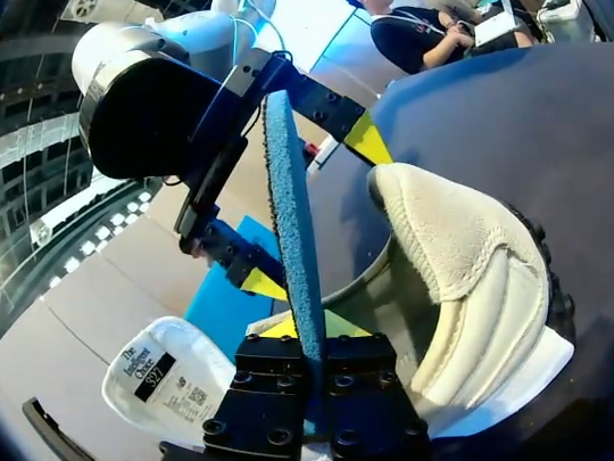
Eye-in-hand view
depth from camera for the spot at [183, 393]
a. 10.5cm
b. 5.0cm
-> a
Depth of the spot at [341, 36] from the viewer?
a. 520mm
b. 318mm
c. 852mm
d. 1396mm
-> d
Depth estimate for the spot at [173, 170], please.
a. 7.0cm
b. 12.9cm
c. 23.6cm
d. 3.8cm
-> b
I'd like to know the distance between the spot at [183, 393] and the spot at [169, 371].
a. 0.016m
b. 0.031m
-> a
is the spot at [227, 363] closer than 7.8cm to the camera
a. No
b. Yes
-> a
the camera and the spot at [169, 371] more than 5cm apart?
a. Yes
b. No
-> a
